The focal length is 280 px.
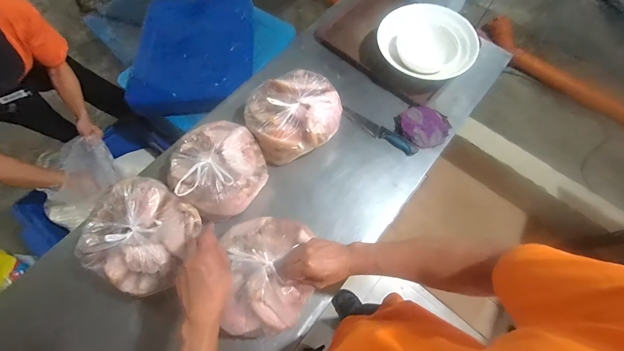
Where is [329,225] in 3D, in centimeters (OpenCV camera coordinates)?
(4.6, 13.0, 72.0)

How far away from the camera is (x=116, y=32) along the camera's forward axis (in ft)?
6.812

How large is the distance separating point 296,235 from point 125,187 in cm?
40.4

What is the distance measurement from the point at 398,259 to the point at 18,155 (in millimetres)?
1867

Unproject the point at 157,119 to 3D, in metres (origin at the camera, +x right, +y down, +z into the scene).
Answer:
(-0.595, -0.215, 1.077)

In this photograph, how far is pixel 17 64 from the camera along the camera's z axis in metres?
0.776

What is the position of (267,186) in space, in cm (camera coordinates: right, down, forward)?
(-12.1, 2.9, 76.0)

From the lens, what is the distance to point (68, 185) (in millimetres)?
1018

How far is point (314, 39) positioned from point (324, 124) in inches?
17.45

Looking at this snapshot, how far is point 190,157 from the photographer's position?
0.649m

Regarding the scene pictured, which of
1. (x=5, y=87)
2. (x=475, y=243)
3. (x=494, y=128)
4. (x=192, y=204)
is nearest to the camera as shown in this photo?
(x=192, y=204)

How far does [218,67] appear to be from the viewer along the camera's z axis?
3.653ft

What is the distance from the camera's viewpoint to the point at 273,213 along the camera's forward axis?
71.2 centimetres

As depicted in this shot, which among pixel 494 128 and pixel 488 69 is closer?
pixel 488 69

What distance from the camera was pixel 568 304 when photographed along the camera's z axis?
256 mm

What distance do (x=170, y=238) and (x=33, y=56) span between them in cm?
96.4

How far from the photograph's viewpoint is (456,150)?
1.546 metres

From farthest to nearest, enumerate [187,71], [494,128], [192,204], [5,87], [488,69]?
[494,128] > [187,71] > [488,69] > [5,87] > [192,204]

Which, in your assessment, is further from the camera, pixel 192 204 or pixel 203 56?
pixel 203 56

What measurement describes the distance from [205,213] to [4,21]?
89.5 cm

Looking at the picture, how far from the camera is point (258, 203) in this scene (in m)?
0.732

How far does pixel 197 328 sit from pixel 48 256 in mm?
627

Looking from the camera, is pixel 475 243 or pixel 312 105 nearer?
pixel 312 105
